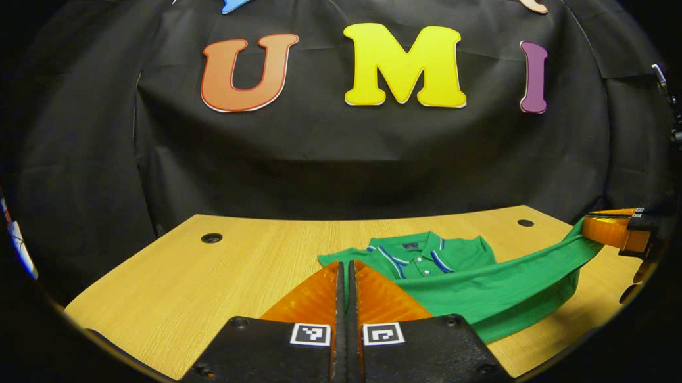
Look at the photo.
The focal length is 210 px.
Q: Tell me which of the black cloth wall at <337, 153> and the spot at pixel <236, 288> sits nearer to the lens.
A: the spot at pixel <236, 288>
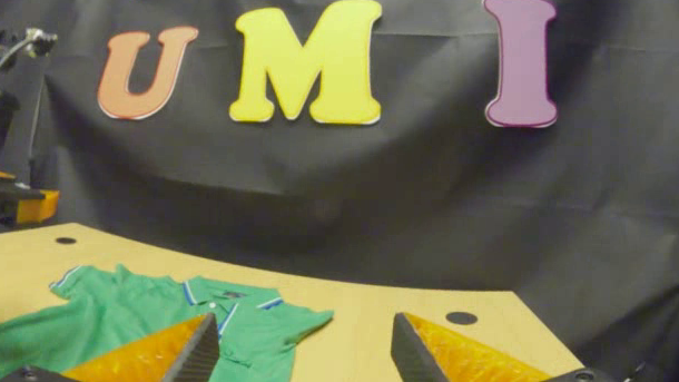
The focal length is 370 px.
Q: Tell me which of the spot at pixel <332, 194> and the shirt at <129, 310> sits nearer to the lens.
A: the shirt at <129, 310>
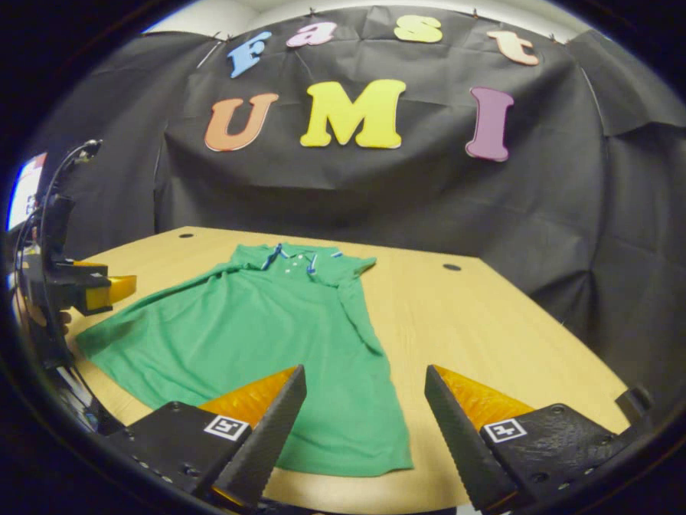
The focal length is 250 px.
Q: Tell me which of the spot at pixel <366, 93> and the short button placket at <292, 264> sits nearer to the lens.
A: the short button placket at <292, 264>
